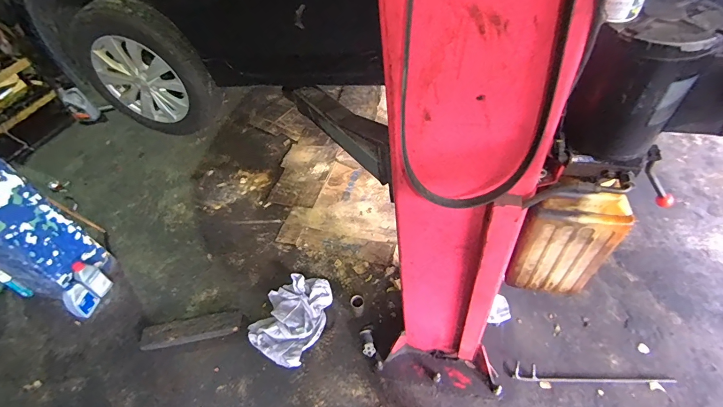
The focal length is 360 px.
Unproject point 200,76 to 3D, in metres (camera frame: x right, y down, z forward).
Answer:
(-0.722, -0.568, 1.625)

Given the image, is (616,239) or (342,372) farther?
(342,372)

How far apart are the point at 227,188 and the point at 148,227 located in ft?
1.759

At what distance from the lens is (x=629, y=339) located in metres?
1.591

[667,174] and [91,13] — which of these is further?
[667,174]

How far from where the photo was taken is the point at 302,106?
157.0cm

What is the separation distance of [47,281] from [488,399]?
2160 mm

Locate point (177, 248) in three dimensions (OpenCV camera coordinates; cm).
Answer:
(-109.4, 26.7, 215.3)

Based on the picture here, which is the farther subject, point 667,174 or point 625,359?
point 667,174

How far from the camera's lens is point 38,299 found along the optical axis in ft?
6.780

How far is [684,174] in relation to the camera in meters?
2.193

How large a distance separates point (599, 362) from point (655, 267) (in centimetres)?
66.9

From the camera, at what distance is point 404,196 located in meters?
0.808

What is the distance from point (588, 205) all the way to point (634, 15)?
36.5 centimetres

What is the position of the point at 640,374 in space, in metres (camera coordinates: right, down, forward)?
(1.151, 0.705, 1.495)

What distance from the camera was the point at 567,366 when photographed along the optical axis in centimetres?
154.7

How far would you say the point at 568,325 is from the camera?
65.48 inches

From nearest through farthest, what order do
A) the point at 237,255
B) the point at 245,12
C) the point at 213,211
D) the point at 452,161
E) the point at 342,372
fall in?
1. the point at 452,161
2. the point at 245,12
3. the point at 342,372
4. the point at 237,255
5. the point at 213,211

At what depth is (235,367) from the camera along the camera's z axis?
5.380 ft

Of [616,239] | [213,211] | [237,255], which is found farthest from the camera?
[213,211]

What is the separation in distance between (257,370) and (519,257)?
1.276 meters

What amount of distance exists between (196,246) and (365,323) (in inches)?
44.71

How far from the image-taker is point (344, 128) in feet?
4.302
